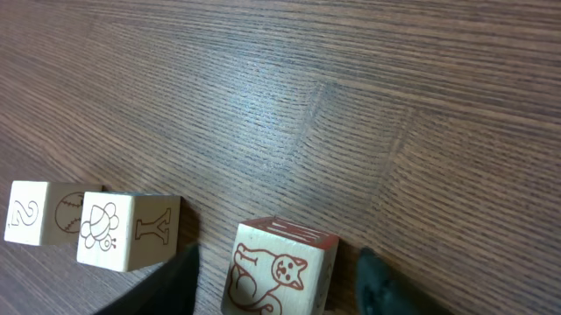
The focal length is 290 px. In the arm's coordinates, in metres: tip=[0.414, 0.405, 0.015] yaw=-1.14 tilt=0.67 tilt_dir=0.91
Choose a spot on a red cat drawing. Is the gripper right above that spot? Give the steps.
Red cat drawing: at (280, 268)
Where the gripper would land: (277, 260)
Error right in the picture ~ 0.004 m
Error up in the picture ~ 0.001 m
Picture right, in the arm's axes = (cos(yaw), sin(yaw)) = (cos(-1.14), sin(-1.14)) = (0.418, -0.909)
Picture up, in the arm's axes = (-sin(yaw), cos(yaw)) = (0.909, 0.418)
Move = error right * picture right + error up * picture up = 0.004 * (0.418, -0.909) + 0.001 * (0.909, 0.418) = (0.003, -0.003) m
Target = tip + move = (0.414, 0.405) + (0.003, -0.003) = (0.417, 0.402) m
Length of the move = sqrt(0.003**2 + (-0.003)**2) = 0.004 m
Lined up (within 0.02 m)? 0.004 < 0.02, so yes
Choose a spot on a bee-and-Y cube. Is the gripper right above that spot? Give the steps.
Bee-and-Y cube: at (127, 229)
Where the gripper would land: (277, 260)
Error right in the picture ~ -0.061 m
Error up in the picture ~ 0.008 m
Picture right, in the arm's axes = (cos(yaw), sin(yaw)) = (cos(-1.14), sin(-1.14)) = (0.418, -0.909)
Picture up, in the arm's axes = (-sin(yaw), cos(yaw)) = (0.909, 0.418)
Move = error right * picture right + error up * picture up = -0.061 * (0.418, -0.909) + 0.008 * (0.909, 0.418) = (-0.018, 0.059) m
Target = tip + move = (0.414, 0.405) + (-0.018, 0.059) = (0.396, 0.464) m
Length of the move = sqrt((-0.018)**2 + 0.059**2) = 0.062 m
Lined up (within 0.02 m)? 0.062 >= 0.02, so no
